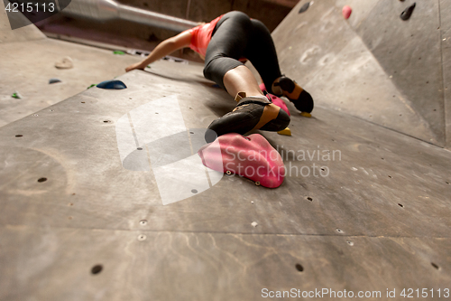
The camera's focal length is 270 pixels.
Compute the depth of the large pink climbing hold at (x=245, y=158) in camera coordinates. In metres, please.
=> 0.774
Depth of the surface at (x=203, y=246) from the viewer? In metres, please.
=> 0.551
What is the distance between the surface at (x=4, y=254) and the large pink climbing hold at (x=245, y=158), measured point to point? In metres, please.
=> 0.565
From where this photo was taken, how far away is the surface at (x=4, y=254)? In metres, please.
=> 0.475
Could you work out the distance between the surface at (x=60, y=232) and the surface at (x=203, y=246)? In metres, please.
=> 0.279
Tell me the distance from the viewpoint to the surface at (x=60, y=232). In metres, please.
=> 0.520
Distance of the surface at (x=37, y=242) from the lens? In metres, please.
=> 0.499
